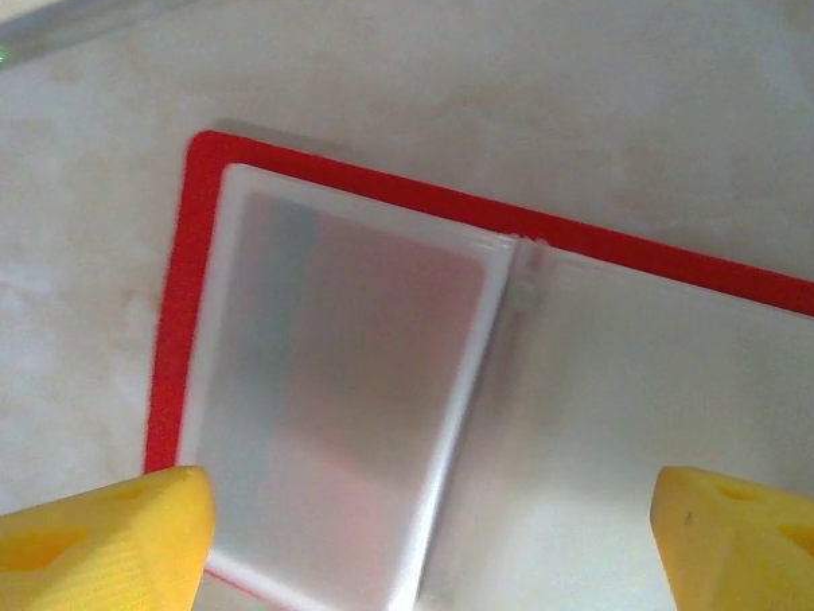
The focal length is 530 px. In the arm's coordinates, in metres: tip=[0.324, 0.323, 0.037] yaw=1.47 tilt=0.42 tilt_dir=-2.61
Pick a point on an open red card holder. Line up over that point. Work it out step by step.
Open red card holder: pixel (338, 370)
Spot straight below the gripper: (453, 457)
Offset right in the image ~ -0.025 m
Offset up in the image ~ 0.017 m
Image right, in the arm's axes = (cos(yaw), sin(yaw)) = (cos(1.47), sin(1.47)) = (0.101, 0.995)
Image up, in the arm's axes = (-sin(yaw), cos(yaw)) = (-0.995, 0.101)
Move = offset right * image right + offset up * image up = -0.025 * (0.101, 0.995) + 0.017 * (-0.995, 0.101) = (-0.019, -0.023) m
Target = tip + move = (0.324, 0.323) + (-0.019, -0.023) = (0.305, 0.300) m
Length of the move = sqrt((-0.019)**2 + (-0.023)**2) = 0.030 m
Lined up before moving (within 0.02 m)? 0.030 >= 0.02, so no
